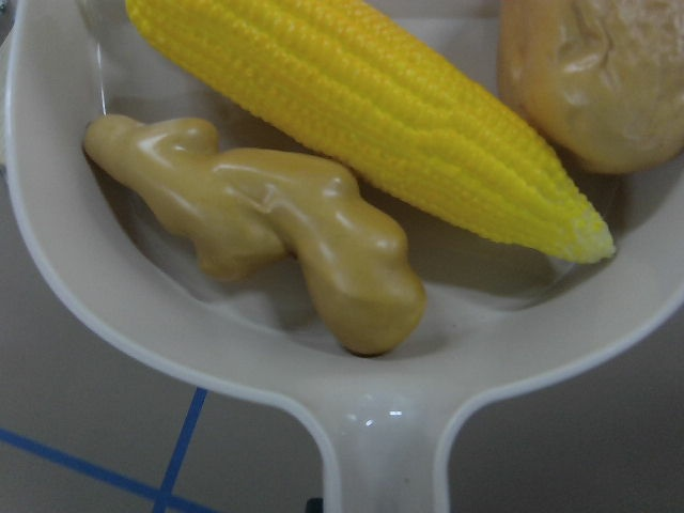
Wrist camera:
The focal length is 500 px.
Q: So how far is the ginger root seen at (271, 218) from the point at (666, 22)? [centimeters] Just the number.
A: 12
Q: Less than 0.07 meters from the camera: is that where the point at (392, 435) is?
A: No
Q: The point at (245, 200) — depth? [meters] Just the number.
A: 0.15
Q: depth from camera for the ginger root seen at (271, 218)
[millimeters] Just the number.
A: 154
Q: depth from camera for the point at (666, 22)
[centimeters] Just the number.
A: 14
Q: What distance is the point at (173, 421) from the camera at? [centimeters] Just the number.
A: 42
